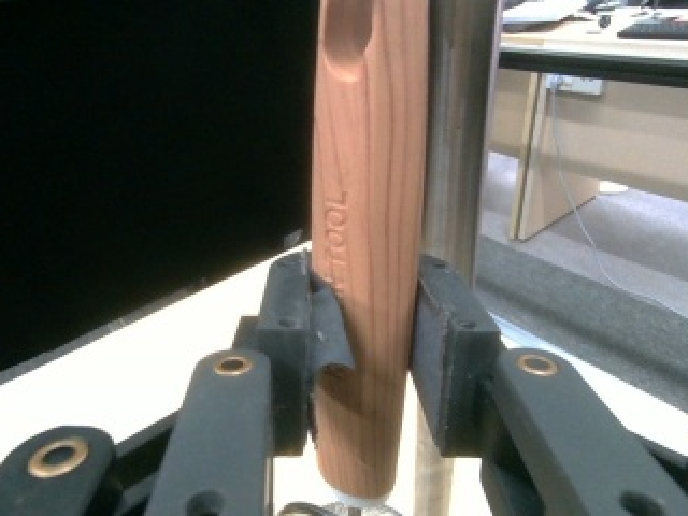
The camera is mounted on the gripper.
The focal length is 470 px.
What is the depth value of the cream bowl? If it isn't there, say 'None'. None
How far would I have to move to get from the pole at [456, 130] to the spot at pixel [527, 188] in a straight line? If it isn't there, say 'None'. approx. 1.70m
